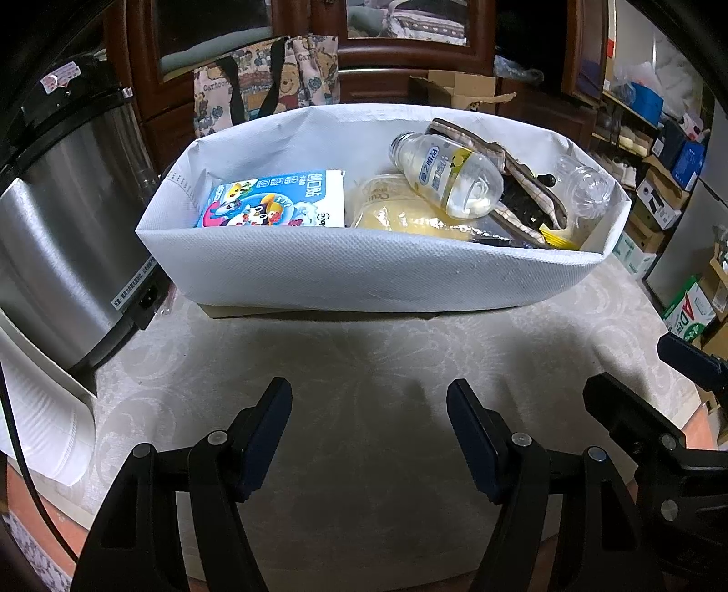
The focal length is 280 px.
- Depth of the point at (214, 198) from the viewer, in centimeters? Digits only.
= 17.0
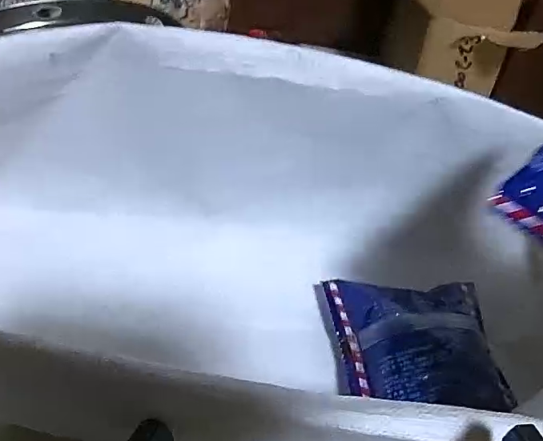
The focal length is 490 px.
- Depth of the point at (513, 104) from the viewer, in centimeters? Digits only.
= 60.7
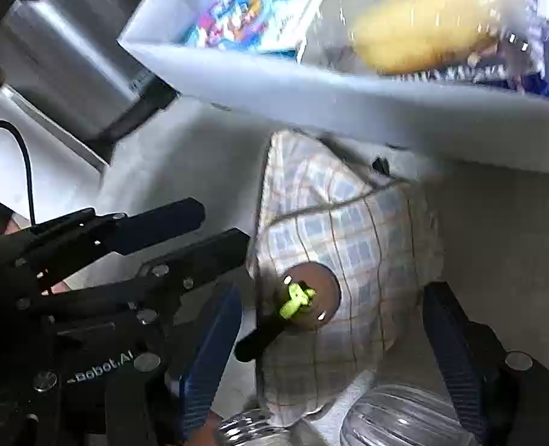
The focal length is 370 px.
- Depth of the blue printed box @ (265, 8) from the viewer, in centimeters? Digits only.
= 18.9
